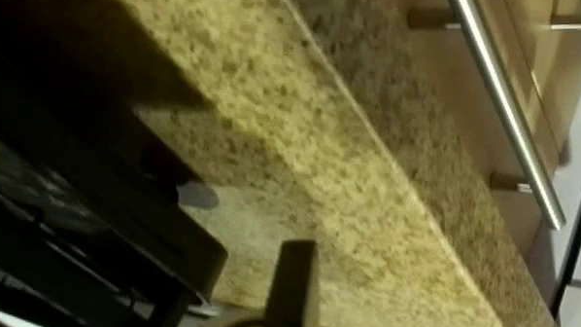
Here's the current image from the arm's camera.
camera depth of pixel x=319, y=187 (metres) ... 0.266
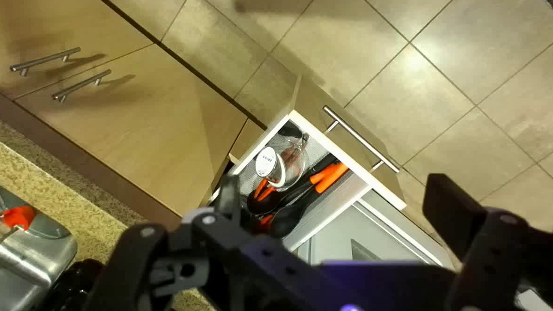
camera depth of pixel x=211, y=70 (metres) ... 1.404
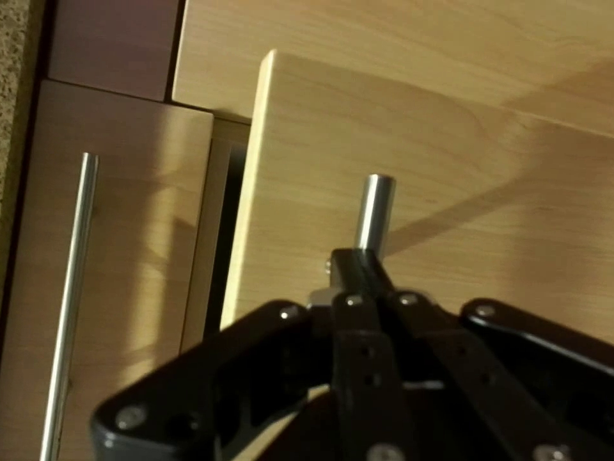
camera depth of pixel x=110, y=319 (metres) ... 0.336
